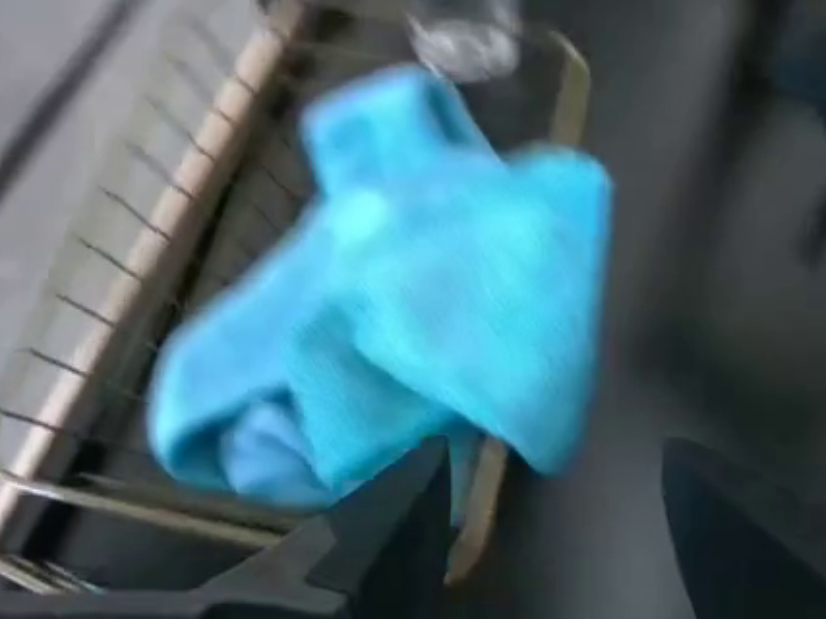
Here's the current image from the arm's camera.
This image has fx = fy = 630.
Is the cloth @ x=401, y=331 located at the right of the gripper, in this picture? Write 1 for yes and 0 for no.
0
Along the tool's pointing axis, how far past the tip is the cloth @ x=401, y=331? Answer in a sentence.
The forward distance from the fingertips along the gripper's axis to the cloth @ x=401, y=331 is 174 mm.
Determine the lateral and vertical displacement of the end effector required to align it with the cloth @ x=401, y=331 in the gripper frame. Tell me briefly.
You'd move 57 mm left and 32 mm down.
